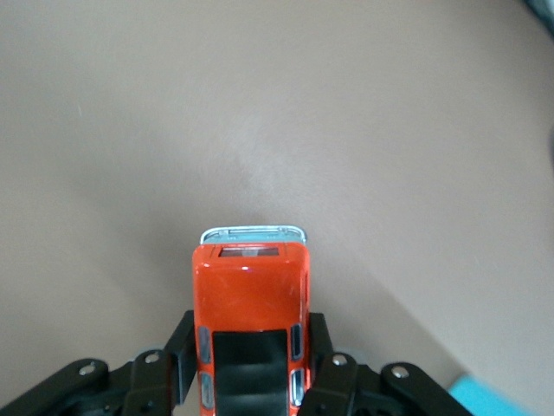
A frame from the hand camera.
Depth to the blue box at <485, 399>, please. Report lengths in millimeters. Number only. 265
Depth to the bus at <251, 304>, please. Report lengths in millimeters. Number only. 122
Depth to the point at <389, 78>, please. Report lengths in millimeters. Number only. 263
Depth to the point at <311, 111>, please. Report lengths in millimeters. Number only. 260
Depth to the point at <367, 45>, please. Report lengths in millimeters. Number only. 262
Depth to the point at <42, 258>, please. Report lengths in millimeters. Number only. 250
